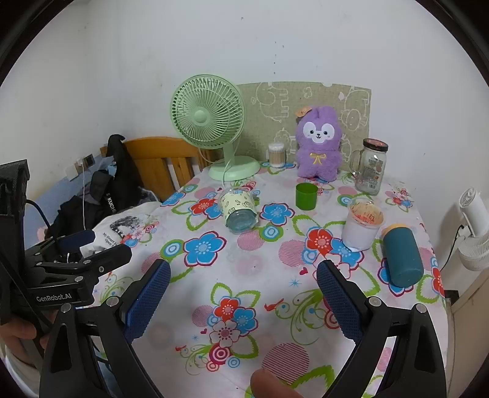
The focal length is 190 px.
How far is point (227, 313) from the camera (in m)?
0.241
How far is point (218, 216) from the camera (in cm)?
43.4
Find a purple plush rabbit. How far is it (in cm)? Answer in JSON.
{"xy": [318, 144], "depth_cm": 46.7}
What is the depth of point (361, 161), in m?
0.415
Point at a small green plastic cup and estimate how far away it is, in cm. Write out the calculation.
Position in the image: (306, 196)
Edge pixels: (295, 196), (317, 196)
Span in the image = 317 - 295 = 22 px
Real span ~ 4.8 cm
Depth = focal length * real span / span in the image = 190 * 4.8 / 22 = 41.5 cm
